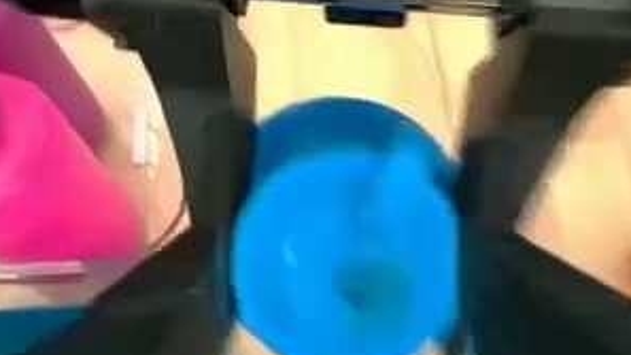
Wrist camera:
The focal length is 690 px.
Please report the distance between the lens and point column 432, row 79. I need it in millimetres. Leave out the unit. 437
At what distance from the camera does point column 7, row 90 appear (millimetres)? Leave out the unit. 272
Compare the depth of point column 415, row 251 and point column 515, row 275. Which is farther? point column 415, row 251
Is point column 627, row 317 or is point column 32, row 326 the farther one from the camera? point column 32, row 326
How far would I have to move to get from point column 515, row 275 to point column 32, row 326 in a straight line (millimetres)? Leave out the unit. 303
Not the pixel distance, the real one: how far is point column 627, row 317 from point column 432, row 79 (millimetres)? Leave out the unit. 371
i need the depth for point column 464, row 279
I need it in millimetres. Leave out the unit. 106
